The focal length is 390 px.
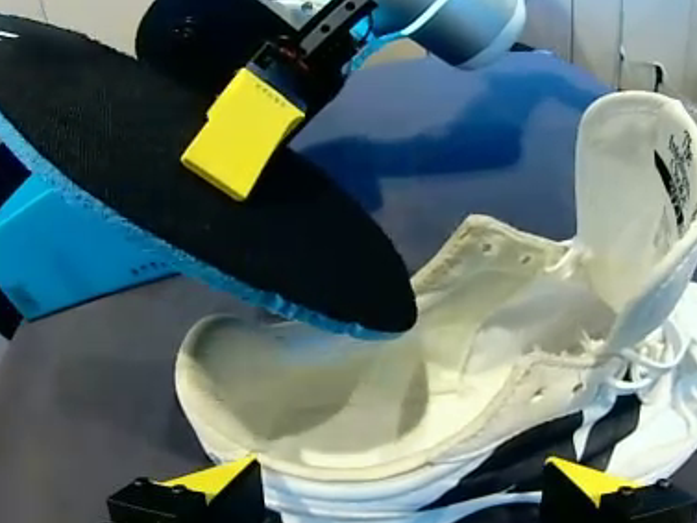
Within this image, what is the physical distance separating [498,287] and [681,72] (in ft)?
8.523

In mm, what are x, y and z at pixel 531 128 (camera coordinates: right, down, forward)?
(229, -181, 449)

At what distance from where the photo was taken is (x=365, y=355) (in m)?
0.162

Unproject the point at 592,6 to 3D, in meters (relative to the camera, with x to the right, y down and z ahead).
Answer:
(1.182, -1.421, 1.439)

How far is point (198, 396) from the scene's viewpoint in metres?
0.113

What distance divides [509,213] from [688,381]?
22.6cm

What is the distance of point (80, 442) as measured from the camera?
0.241m

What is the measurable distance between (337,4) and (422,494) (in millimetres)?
198

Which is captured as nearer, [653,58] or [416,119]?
[416,119]

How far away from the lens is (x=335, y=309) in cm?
9.5

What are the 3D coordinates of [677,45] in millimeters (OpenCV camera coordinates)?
(1791, -1381, 1400)

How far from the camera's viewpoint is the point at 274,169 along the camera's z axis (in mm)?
127

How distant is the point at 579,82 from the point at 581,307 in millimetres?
666

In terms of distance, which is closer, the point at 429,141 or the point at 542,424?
the point at 542,424

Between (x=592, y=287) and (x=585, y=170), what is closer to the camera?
(x=585, y=170)

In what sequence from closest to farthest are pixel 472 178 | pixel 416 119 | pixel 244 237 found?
pixel 244 237 < pixel 472 178 < pixel 416 119

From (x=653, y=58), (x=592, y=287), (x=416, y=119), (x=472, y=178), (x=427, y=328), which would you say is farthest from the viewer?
(x=653, y=58)

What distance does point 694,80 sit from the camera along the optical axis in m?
1.496

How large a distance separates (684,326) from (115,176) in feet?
0.646

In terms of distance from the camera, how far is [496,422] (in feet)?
0.318

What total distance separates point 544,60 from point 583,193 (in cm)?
83.4

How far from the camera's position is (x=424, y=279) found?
5.76 inches

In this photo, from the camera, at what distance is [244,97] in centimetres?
10.9
